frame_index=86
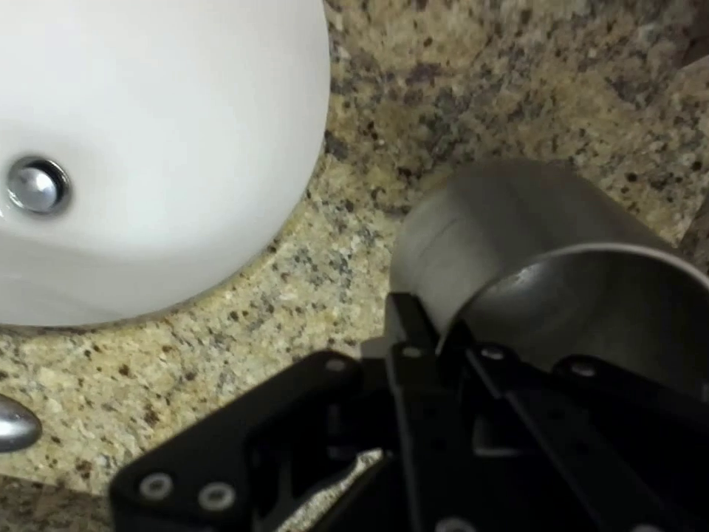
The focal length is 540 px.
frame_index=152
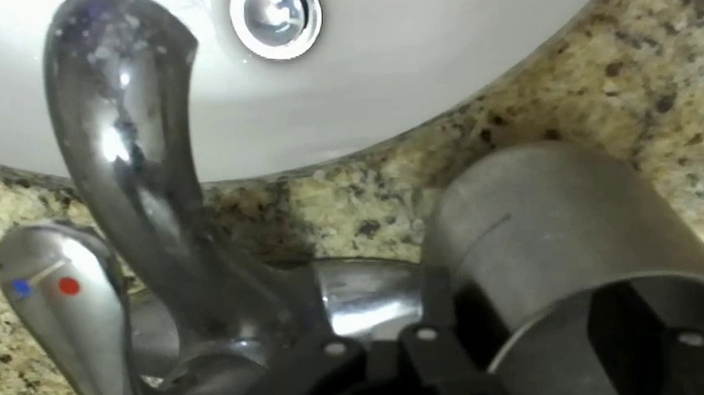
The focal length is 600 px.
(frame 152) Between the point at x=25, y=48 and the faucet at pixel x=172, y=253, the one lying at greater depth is the point at x=25, y=48.
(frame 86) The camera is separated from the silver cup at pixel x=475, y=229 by 16.1 cm.
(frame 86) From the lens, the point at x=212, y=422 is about 9.8 cm away.
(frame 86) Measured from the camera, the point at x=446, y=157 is 31.4 cm away.
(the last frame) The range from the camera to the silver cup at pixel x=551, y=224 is 15.2 cm.
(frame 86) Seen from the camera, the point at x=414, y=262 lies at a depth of 17.7 cm.
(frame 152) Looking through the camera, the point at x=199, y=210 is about 18.6 cm away.
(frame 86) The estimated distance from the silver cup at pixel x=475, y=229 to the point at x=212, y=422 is 9.7 cm.
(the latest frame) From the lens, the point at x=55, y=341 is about 14.0 cm away.
